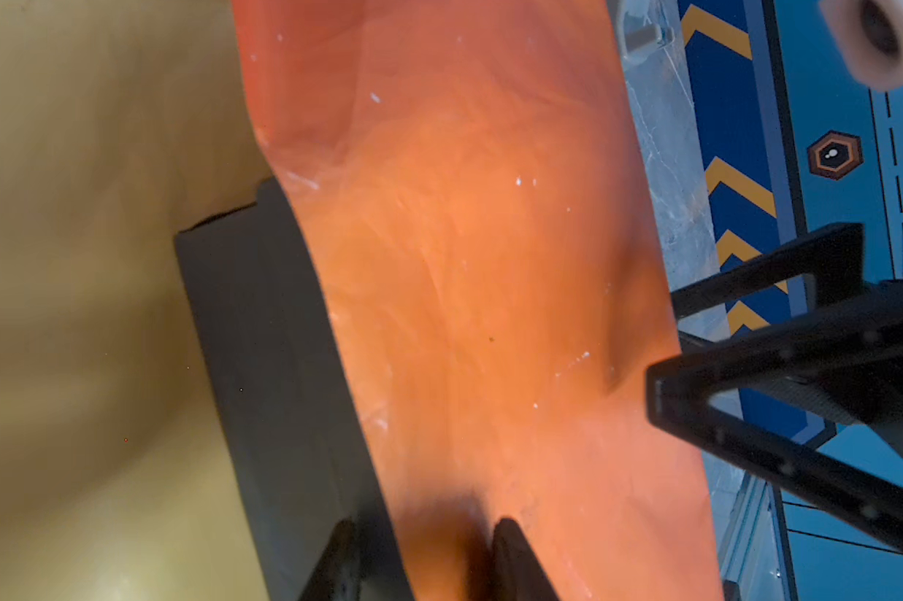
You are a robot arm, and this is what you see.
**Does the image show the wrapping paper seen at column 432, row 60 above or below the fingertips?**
Above

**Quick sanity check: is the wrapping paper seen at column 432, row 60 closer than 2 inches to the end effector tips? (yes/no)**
No

